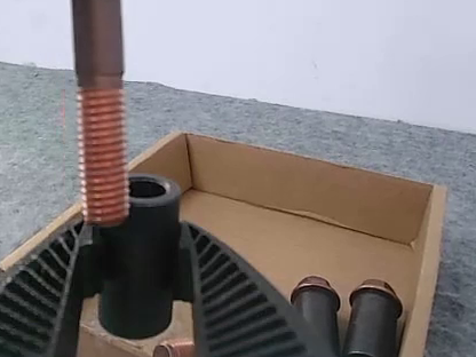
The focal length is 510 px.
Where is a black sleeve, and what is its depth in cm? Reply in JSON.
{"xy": [137, 280], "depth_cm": 10.9}
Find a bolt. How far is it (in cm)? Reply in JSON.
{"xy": [100, 127], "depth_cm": 9.6}
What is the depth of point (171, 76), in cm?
49.4
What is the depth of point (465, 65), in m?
0.366
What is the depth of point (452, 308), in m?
0.229
